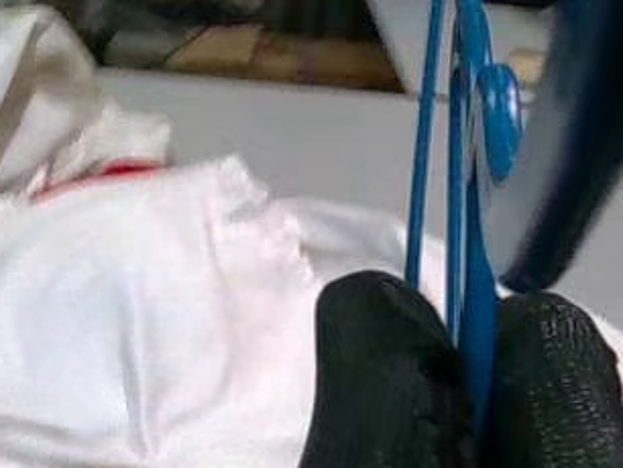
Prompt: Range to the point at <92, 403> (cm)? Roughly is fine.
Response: It's about 34 centimeters away.

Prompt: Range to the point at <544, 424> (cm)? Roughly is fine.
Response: It's about 7 centimeters away.

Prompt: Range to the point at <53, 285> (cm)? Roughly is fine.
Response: It's about 39 centimeters away.

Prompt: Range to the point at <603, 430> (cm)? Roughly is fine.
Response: It's about 7 centimeters away.

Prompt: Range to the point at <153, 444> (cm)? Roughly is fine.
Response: It's about 33 centimeters away.

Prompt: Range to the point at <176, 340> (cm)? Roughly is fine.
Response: It's about 37 centimeters away.

